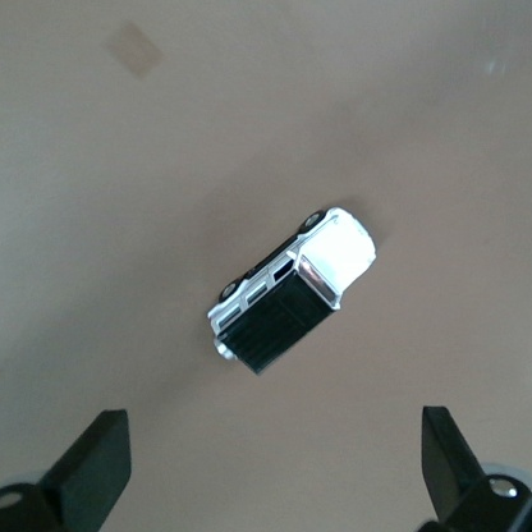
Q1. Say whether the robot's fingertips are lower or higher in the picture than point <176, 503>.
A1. Higher

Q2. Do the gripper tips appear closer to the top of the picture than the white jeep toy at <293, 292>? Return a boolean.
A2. False

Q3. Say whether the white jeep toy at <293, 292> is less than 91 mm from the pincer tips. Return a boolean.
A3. False

